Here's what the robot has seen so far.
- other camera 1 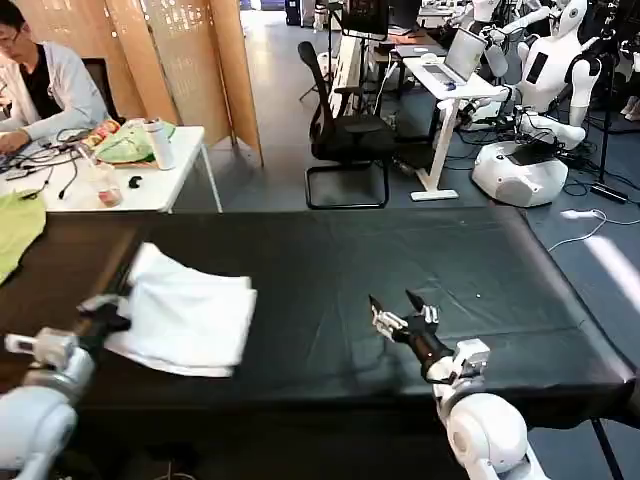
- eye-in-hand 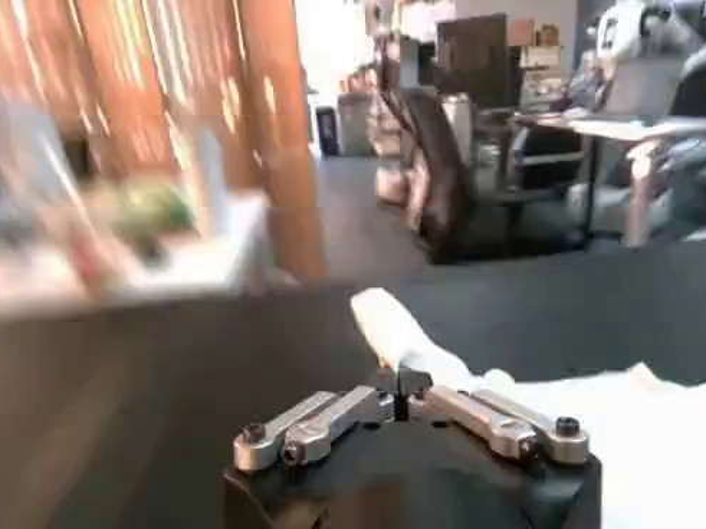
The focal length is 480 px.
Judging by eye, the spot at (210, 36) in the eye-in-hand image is 2.10 metres from the camera.
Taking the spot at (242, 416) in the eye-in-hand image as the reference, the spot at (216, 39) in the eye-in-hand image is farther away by 1.72 metres.
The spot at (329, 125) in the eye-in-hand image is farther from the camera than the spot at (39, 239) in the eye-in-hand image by 4.99 metres.
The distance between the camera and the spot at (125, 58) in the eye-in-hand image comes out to 1.98 metres.
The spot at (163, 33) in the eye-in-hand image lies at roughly 1.88 metres from the camera.
